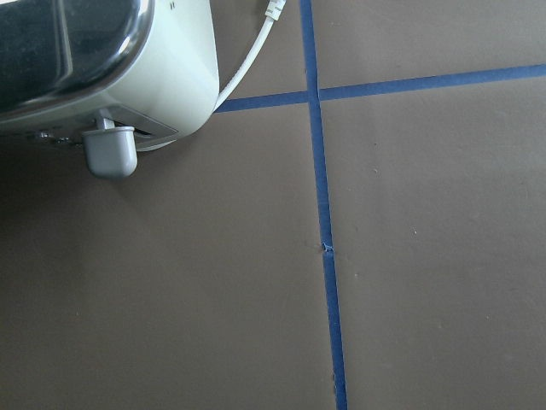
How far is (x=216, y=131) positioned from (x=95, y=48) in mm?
185

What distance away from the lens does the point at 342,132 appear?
13.35 inches

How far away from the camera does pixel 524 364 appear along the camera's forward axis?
1.130 ft

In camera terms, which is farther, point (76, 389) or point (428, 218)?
point (76, 389)

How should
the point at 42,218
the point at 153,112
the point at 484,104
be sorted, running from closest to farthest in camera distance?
the point at 153,112, the point at 484,104, the point at 42,218

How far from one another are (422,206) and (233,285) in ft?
0.586

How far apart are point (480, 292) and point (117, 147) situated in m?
0.311

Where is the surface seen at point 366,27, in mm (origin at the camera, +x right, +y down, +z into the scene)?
(78, -150, 331)

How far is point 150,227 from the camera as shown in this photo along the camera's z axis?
0.354 m

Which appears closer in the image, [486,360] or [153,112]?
[153,112]

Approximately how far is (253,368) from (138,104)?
25.6cm

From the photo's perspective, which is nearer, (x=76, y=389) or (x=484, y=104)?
(x=484, y=104)

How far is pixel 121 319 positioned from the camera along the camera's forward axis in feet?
1.187

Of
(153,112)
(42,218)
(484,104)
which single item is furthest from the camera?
(42,218)

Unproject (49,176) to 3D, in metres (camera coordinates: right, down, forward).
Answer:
(-0.201, -0.028, 0.356)

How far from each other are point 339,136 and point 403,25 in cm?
10.4

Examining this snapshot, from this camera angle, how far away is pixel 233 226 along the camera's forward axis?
350 millimetres

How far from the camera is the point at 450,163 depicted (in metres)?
0.336

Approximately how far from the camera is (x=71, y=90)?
0.165m

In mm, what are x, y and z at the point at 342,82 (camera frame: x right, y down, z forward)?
(58, -105, 336)

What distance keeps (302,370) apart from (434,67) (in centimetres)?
28.5

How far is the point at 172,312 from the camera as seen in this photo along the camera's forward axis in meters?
0.359

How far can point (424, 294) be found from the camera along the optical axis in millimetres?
345
